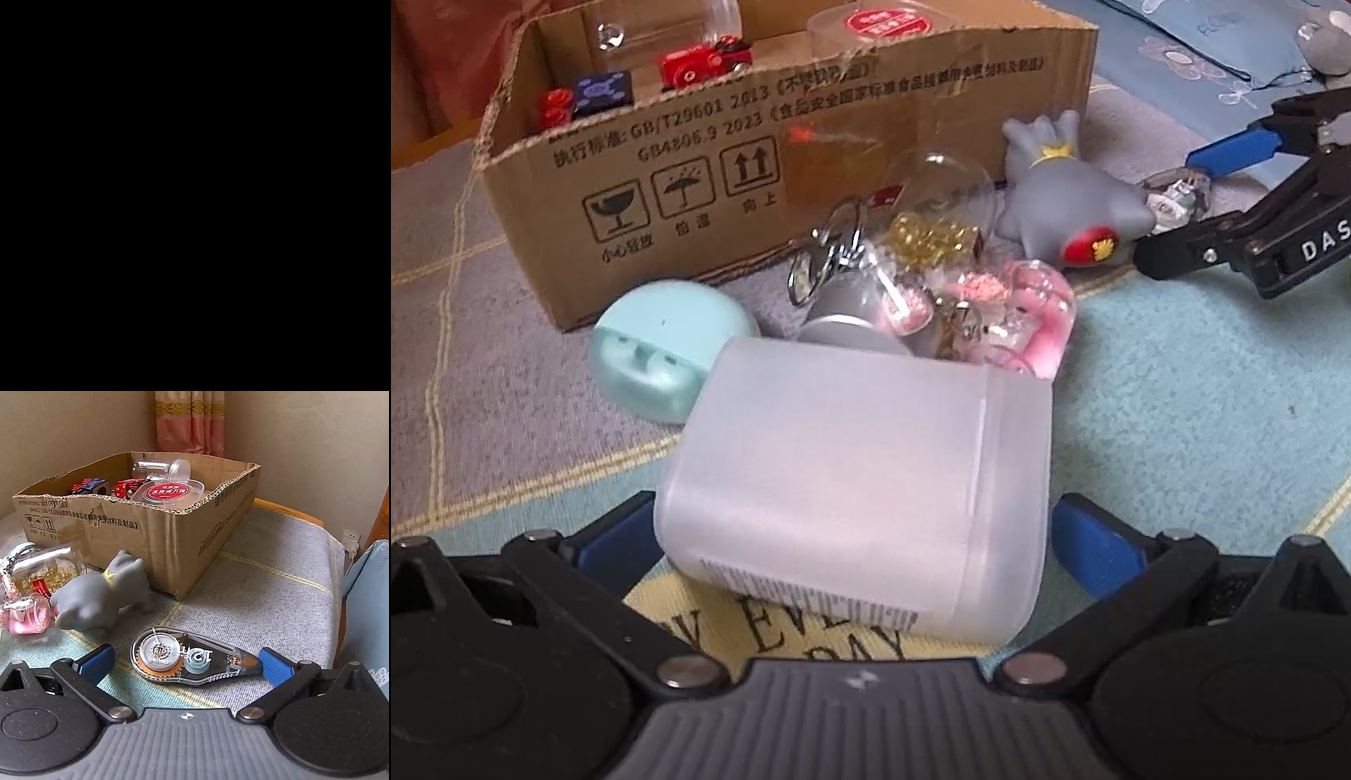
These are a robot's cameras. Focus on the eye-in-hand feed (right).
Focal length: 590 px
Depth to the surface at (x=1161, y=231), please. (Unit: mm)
Approximately 228 millimeters.
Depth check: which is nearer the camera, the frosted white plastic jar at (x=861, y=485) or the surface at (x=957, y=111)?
The frosted white plastic jar at (x=861, y=485).
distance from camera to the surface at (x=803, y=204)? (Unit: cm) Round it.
Approximately 21 centimeters.
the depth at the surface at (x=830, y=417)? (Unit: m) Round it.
Approximately 0.13 meters.
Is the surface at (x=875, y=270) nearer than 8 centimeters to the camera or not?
No.
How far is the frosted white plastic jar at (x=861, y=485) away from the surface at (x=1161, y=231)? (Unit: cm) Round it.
Approximately 19 centimeters.
